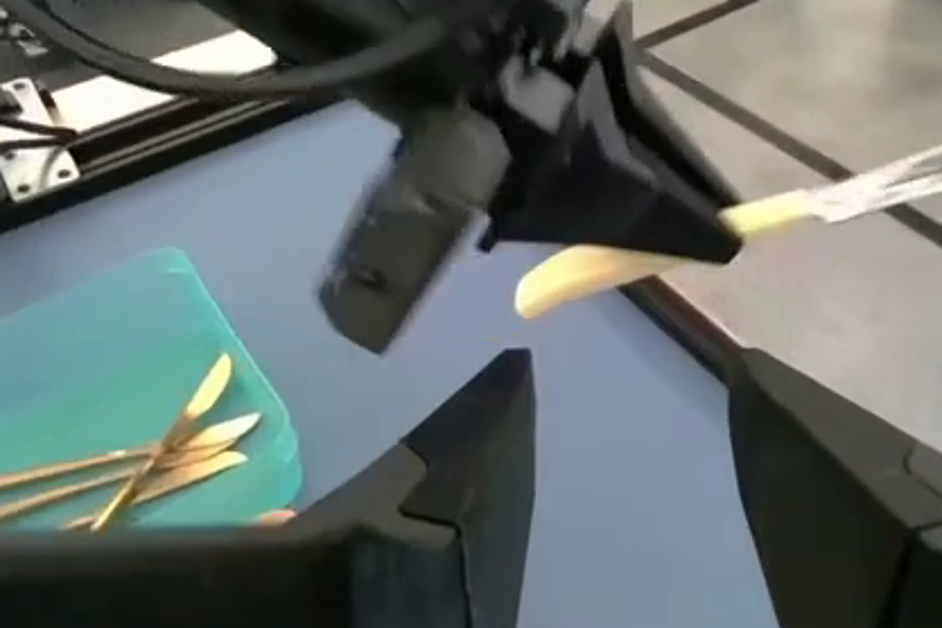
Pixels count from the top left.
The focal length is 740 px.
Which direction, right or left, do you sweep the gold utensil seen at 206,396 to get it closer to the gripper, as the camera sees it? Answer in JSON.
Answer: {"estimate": "right"}
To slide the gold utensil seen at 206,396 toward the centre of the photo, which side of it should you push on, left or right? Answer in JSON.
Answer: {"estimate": "left"}
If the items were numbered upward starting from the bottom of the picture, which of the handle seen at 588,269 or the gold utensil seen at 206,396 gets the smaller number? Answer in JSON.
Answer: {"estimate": "the gold utensil"}
